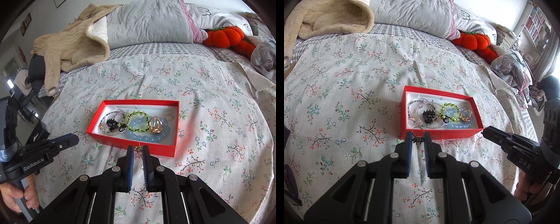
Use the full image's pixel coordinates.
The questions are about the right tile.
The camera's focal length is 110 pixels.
distance camera the red box at [439, 134]
Answer in millimeters. Format: JSON
Answer: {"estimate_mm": 191}
What distance is there between the spot at pixel [432, 69] and the red box at [439, 134]? Answer in millimeters. Format: JSON
Answer: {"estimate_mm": 279}
Checking: how far is the spot at pixel [450, 193] from my camera right now? Answer in millimeters. Format: JSON
Answer: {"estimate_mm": 42}
What distance separates the spot at pixel [432, 69] from the camera? Answer in millimeters. Format: JSON
Answer: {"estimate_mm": 385}
Tell me the distance from the camera to the spot at pixel [425, 31]. Answer in millimeters. Format: JSON
Answer: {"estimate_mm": 578}
How much farther away does the spot at pixel [494, 153] sit than the spot at pixel [418, 115]? Answer in millimeters. Format: JSON
Answer: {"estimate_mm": 46}
